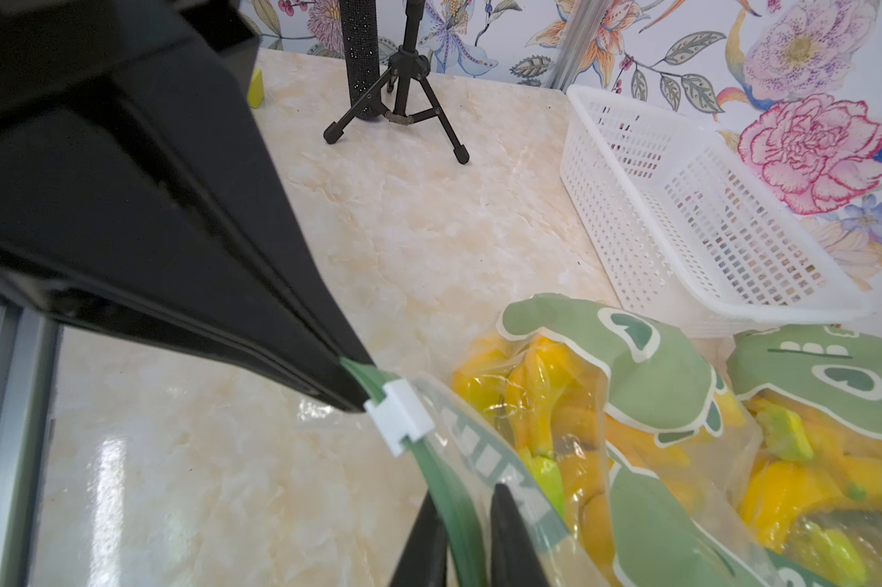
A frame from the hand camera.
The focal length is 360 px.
Determine how far the end effector tips are from the zip strip at x=438, y=470. Measure in m.
It's 0.021 m.

